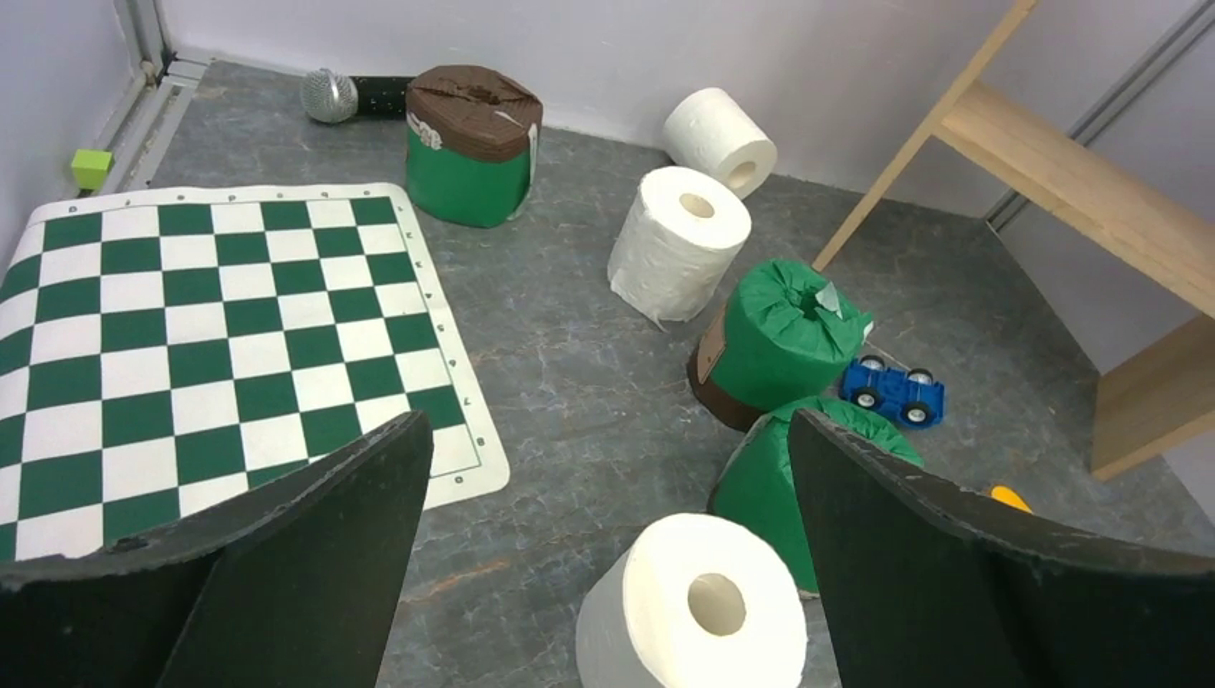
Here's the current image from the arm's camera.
If your eyes travel up the frame, which of the mat-side green roll near (474, 113) or the blue toy car is the final one they meet?
The mat-side green roll
In a copy of this image mirrored top-to-bottom, is the blue toy car to the right or left of the mat-side green roll near (474, 113)?
Right
Trimming the image from the top edge downward, which of the blue toy car or the bare white roll near (685, 230) stays visible longer?
The blue toy car
If this photo were flipped vertically, top to bottom, would the mat-side green roll near (474, 113) be on the right or left side of the bare white roll near (685, 230)?
Left
If the arm reached for the image centre instead of the blue toy car, which way would it be off from the blue toy car, right or left?
Left
